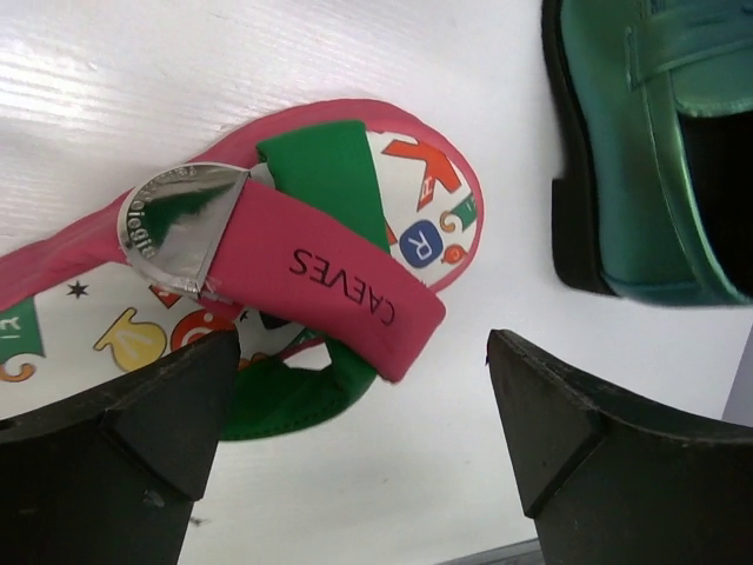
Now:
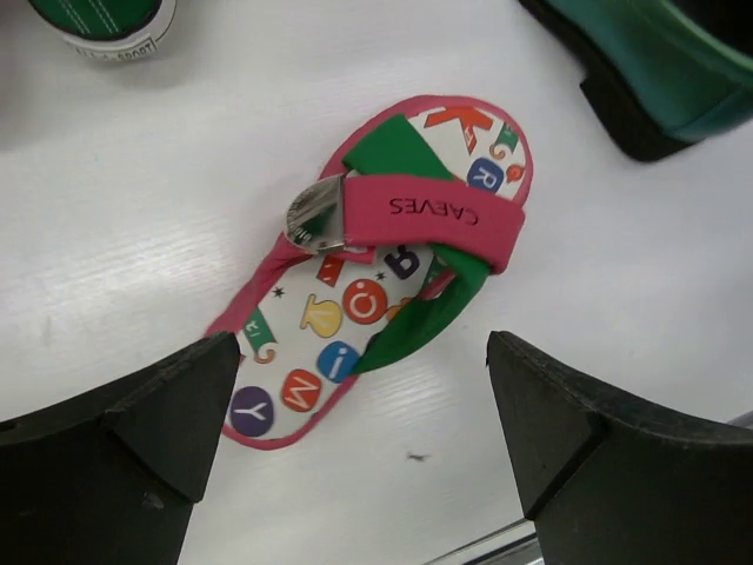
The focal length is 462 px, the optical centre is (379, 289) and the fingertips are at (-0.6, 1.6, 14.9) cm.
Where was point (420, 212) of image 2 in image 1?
[329, 286]
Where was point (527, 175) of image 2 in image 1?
[464, 262]
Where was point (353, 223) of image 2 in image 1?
[230, 258]
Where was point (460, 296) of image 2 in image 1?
[331, 405]
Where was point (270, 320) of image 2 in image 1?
[45, 324]
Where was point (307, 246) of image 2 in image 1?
[143, 267]
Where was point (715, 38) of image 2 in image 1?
[704, 223]
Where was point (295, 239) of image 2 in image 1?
[130, 242]
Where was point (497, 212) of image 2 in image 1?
[418, 312]
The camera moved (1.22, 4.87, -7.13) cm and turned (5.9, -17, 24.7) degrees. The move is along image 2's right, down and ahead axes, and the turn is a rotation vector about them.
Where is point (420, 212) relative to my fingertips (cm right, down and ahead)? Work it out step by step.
Match in image 1: (329, 286)
Lens distortion: small
Without the rotation = (329, 286) rotated by (-5.9, 17, -24.7) degrees = (477, 325)
Shift in y = 325 - 212 = 113 px
Pixels from centre = 325 - 289 = 36 px
Depth = (focal length * move down - pixels from centre * move ahead) / shift = (462 * 4.87 - 36 * (-7.13)) / 113 = (2249.94 - (-256.68)) / 113 = 2506.62 / 113 = 22.2 cm
Right of the camera = (x - centre x) * depth / focal length = (420 - 379) * 22.2 / 462 = 2.0 cm
Down from the camera = (y - centre y) * depth / focal length = (212 - 289) * 22.2 / 462 = -3.7 cm
From the fingertips = (right, down, depth) - fingertips = (2.0, -3.7, 22.2) - (-0.6, 1.6, 14.9) = (2.6, -5.3, 7.3) cm
Between the fingers? no
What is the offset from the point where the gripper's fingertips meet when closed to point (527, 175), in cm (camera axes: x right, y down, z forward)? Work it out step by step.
Match in image 1: (464, 262)
Lens distortion: small
Without the rotation = (464, 262) rotated by (-5.9, 17, -24.7) degrees = (602, 241)
Shift in x = 602 - 527 = 75 px
Pixels from centre = 602 - 379 = 223 px
Depth = (focal length * move right - pixels from centre * move ahead) / shift = (462 * 1.22 - 223 * (-7.13)) / 75 = (563.64 - (-1589.99)) / 75 = 2153.63 / 75 = 28.7 cm
Right of the camera = (x - centre x) * depth / focal length = (527 - 379) * 28.7 / 462 = 9.2 cm
Down from the camera = (y - centre y) * depth / focal length = (175 - 289) * 28.7 / 462 = -7.1 cm
From the fingertips = (right, down, depth) - fingertips = (9.2, -7.1, 28.7) - (-0.6, 1.6, 14.9) = (9.8, -8.7, 13.8) cm
Between the fingers? no
